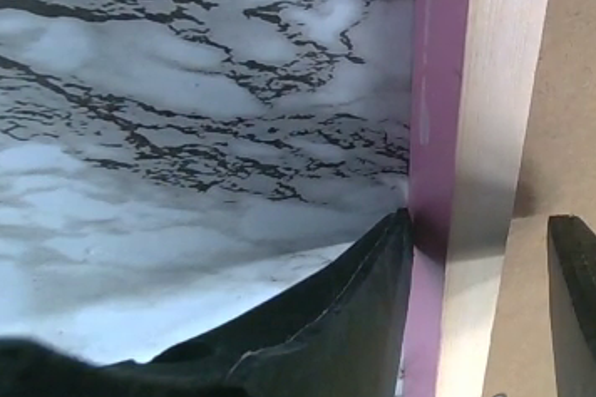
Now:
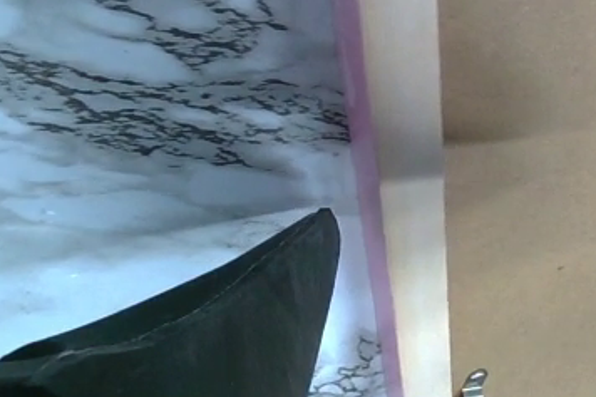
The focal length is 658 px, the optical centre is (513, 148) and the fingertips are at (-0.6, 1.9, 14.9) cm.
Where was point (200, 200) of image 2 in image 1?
[251, 235]
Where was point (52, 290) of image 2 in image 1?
[87, 329]
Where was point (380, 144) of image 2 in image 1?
[458, 184]
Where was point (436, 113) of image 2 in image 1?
[516, 160]
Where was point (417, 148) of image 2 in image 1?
[492, 190]
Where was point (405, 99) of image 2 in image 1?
[490, 145]
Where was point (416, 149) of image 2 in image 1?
[490, 191]
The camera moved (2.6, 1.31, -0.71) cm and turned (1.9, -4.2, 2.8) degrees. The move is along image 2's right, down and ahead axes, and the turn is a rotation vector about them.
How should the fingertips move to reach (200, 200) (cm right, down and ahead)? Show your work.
Match in image 1: (251, 235)
Lens distortion: small
Corrected for the turn = (251, 235) rotated by (-1.9, 4.2, -2.8) degrees = (309, 266)
Disparity in x = 309 - 200 = 109 px
Pixels from centre = 309 - 513 = -204 px
Depth = (focal length * move right - pixels from centre * move ahead) / disparity = (658 * 2.6 - (-204) * (-0.71)) / 109 = (1710.8 - 144.84) / 109 = 1565.96 / 109 = 14.4 cm
Right of the camera = (x - centre x) * depth / focal length = (200 - 513) * 14.4 / 658 = -6.8 cm
Down from the camera = (y - centre y) * depth / focal length = (200 - 148) * 14.4 / 658 = 1.1 cm
From the fingertips = (right, down, depth) - fingertips = (-6.8, 1.1, 14.4) - (-0.6, 1.9, 14.9) = (-6.2, -0.8, -0.5) cm
Would closing now pinch that exact spot? no
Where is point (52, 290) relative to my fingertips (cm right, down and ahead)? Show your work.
Match in image 1: (87, 329)
Lens distortion: small
Corrected for the turn = (87, 329) rotated by (-1.9, 4.2, -2.8) degrees = (158, 363)
Disparity in x = 158 - 52 = 106 px
Pixels from centre = 158 - 513 = -355 px
Depth = (focal length * move right - pixels from centre * move ahead) / disparity = (658 * 2.6 - (-355) * (-0.71)) / 106 = (1710.8 - 252.05) / 106 = 1458.75 / 106 = 13.8 cm
Right of the camera = (x - centre x) * depth / focal length = (52 - 513) * 13.8 / 658 = -9.7 cm
Down from the camera = (y - centre y) * depth / focal length = (290 - 148) * 13.8 / 658 = 3.0 cm
From the fingertips = (right, down, depth) - fingertips = (-9.7, 3.0, 13.8) - (-0.6, 1.9, 14.9) = (-9.1, 1.1, -1.1) cm
Would closing now pinch that exact spot? no
